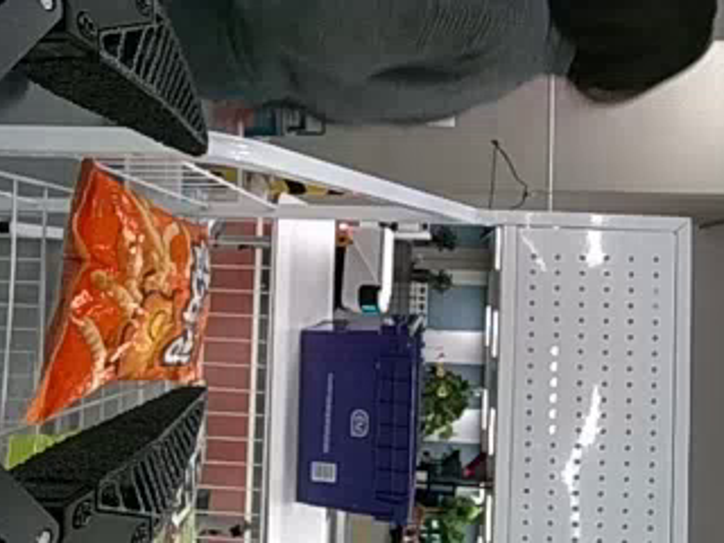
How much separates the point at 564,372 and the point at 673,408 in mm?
114

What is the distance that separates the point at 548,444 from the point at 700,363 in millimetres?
2778

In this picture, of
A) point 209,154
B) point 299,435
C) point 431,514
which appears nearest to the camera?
point 209,154

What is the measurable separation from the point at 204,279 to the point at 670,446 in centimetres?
48.8

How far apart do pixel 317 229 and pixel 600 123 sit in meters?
1.367

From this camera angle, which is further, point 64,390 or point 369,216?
point 369,216

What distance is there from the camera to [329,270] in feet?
5.497

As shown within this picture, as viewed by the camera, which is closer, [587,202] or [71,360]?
[71,360]

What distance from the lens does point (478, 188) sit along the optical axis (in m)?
2.143

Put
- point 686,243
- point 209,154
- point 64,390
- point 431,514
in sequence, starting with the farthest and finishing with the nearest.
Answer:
point 431,514 → point 686,243 → point 64,390 → point 209,154

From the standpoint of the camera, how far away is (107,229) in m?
0.328

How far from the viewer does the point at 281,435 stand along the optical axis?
128.1cm

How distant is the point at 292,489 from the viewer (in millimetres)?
1385

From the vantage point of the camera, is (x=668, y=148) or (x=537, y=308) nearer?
(x=537, y=308)

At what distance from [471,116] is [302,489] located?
1.642 m

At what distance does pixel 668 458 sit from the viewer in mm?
471

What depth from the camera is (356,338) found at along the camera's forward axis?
53.85 inches

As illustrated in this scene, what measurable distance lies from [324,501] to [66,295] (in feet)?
4.067

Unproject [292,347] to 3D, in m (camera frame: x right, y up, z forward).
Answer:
(-0.184, -0.205, 1.348)

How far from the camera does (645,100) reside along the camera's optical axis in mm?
2004

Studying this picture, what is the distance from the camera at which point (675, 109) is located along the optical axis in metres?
1.979

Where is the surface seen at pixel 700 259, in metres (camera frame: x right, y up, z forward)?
(1.953, 0.072, 2.673)

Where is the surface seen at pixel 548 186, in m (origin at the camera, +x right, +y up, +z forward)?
(0.808, 0.367, 2.061)
